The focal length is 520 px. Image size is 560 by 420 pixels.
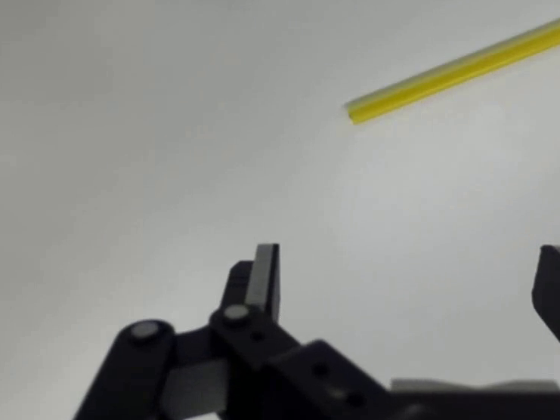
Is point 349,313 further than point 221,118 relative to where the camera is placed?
Yes

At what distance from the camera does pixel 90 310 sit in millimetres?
328

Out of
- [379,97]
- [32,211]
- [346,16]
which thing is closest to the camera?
[346,16]

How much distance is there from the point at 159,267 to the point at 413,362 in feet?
0.66

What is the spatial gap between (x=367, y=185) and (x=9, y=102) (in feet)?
0.61

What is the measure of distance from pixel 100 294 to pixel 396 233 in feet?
0.60

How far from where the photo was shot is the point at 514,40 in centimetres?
24.8

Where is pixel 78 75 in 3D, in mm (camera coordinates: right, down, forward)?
(-93, -63, 246)

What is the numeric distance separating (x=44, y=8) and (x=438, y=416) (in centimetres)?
22.9

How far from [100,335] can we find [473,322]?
0.831 ft

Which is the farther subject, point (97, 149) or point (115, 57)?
point (97, 149)

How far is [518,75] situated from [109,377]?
9.62 inches

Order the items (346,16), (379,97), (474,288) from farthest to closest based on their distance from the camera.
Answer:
(474,288) → (379,97) → (346,16)

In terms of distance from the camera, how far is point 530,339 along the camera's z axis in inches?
14.78

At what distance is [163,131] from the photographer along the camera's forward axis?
0.867 ft

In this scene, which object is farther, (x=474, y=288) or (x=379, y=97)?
(x=474, y=288)

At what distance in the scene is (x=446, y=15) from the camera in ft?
0.79

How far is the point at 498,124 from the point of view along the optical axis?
0.898ft

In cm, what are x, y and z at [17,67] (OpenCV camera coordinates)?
(-12.0, -6.5, 24.2)

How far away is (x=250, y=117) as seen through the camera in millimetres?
263

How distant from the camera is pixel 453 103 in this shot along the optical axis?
0.870 feet

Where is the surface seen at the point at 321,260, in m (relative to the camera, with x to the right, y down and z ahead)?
(0.026, 0.031, 0.319)

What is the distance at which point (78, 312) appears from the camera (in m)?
0.33
